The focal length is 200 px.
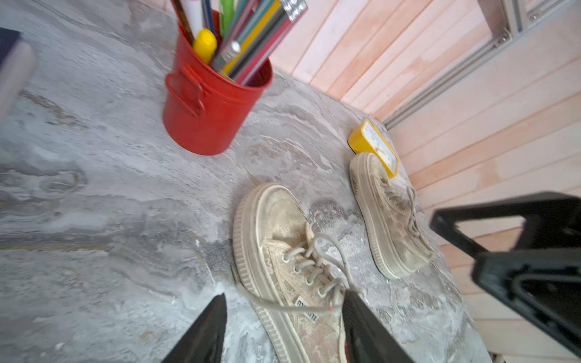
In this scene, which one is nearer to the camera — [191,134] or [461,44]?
[191,134]

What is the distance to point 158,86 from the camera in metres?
0.267

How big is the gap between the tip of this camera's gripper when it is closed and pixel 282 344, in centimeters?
14.8

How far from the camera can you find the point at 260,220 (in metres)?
0.220

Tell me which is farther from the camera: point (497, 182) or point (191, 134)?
point (497, 182)

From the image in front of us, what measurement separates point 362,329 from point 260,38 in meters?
0.199

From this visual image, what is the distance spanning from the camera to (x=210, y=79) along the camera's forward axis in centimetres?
17.8

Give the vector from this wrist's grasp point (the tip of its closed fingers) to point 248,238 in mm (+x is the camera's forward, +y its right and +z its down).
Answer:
(120, -39, 2)

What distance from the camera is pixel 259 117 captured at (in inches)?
14.00

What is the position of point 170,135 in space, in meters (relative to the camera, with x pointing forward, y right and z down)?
(0.246, -0.139, -0.057)

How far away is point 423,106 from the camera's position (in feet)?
2.294

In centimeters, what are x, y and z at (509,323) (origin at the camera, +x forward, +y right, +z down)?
(52.8, 58.6, 33.5)

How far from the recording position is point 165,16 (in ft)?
1.072

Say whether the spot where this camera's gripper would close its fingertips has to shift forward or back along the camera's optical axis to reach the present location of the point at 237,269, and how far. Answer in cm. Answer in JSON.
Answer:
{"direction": "forward", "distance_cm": 13.0}

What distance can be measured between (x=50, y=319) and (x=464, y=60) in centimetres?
94.1

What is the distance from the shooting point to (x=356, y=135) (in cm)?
49.2

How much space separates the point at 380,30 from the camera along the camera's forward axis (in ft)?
1.562

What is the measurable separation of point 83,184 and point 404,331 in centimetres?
48.1

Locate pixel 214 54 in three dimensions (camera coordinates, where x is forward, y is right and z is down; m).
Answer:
(0.184, -0.064, -0.111)

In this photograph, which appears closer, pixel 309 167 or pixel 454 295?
pixel 309 167

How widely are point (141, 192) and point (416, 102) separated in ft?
2.696

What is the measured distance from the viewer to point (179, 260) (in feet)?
0.663

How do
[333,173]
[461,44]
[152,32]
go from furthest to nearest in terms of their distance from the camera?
[461,44] → [333,173] → [152,32]

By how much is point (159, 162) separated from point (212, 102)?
9.4 centimetres

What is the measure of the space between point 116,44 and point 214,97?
7.31 inches

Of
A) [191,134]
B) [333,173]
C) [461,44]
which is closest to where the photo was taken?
[191,134]

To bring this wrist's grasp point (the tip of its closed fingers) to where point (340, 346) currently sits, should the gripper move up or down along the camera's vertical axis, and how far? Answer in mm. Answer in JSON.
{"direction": "down", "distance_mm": 81}
